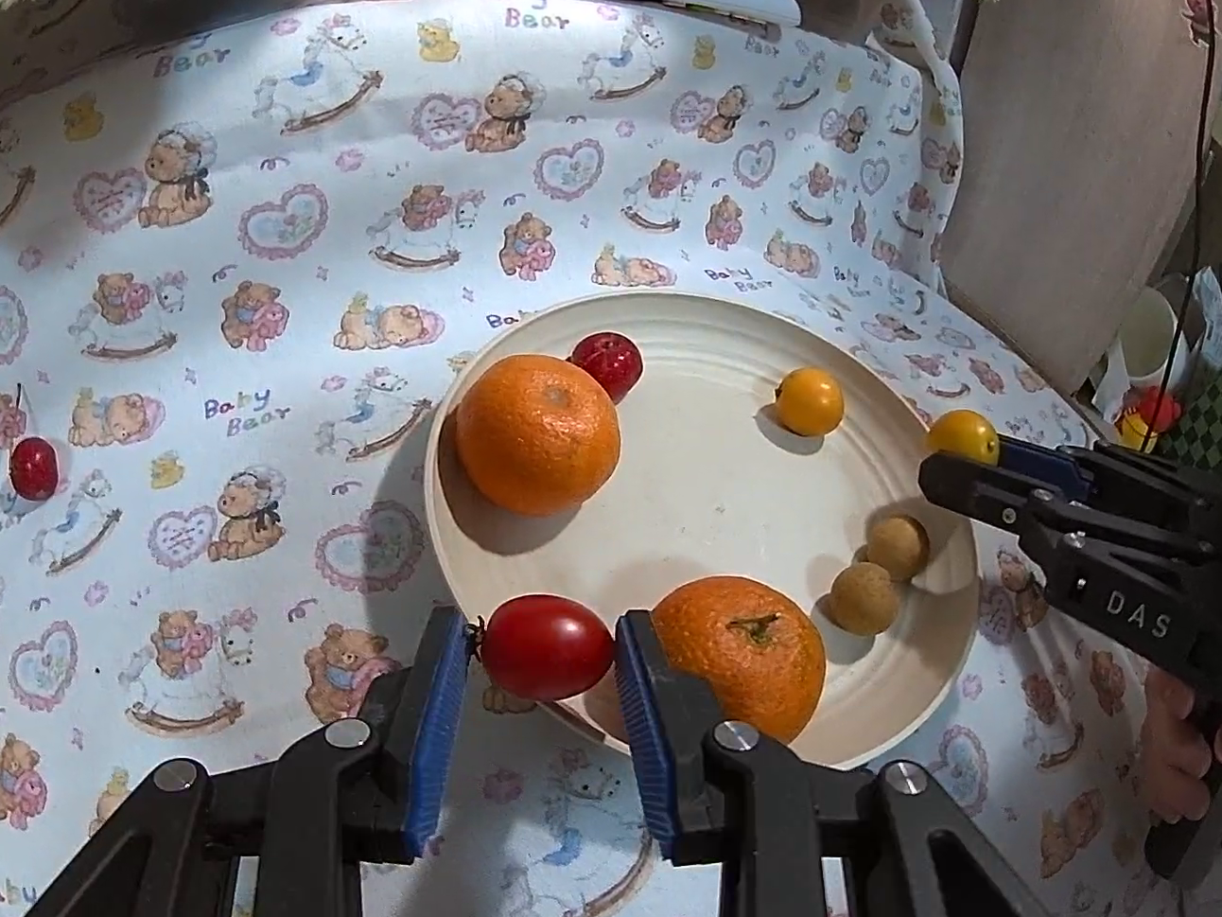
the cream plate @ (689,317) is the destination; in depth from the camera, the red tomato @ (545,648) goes farther
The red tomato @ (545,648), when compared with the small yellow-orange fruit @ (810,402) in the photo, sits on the left.
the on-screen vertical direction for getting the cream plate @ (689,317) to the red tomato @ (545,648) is down
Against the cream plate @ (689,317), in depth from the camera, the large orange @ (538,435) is closer.
